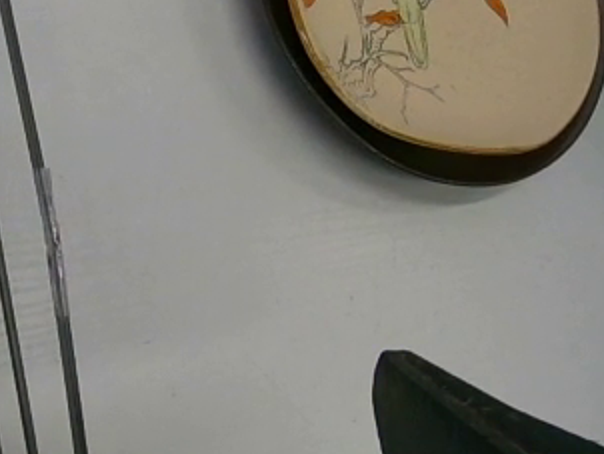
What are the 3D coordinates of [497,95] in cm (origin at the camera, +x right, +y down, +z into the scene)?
(10.1, -6.9, 44.0)

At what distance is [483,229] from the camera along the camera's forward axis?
0.45m

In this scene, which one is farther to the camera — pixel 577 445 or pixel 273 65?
pixel 273 65

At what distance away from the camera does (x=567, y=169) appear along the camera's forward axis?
482 millimetres

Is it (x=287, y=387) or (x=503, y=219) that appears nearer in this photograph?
(x=287, y=387)

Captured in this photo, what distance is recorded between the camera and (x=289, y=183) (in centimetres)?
39.3

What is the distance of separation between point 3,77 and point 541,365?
12.42 inches

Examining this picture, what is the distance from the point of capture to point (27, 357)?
0.32 metres

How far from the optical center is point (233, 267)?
36.9cm

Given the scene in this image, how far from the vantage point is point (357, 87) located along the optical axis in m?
0.39

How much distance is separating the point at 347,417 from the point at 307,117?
0.15 meters

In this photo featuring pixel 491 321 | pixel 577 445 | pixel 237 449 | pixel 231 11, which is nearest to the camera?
pixel 577 445

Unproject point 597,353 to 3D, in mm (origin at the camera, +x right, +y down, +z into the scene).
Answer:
(163, 71, 464)

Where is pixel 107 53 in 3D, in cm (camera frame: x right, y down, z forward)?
(-9.1, -8.2, 36.2)

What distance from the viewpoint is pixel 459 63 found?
43.5 centimetres

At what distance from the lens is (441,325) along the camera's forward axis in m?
0.42

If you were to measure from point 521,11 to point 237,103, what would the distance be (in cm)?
17.7

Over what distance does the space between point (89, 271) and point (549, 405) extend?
260 mm

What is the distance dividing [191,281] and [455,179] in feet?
0.46

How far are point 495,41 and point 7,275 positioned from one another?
0.29 meters

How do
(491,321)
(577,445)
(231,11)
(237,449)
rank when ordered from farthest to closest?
(491,321) → (231,11) → (237,449) → (577,445)

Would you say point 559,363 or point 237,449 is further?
point 559,363

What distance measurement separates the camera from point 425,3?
0.43 m
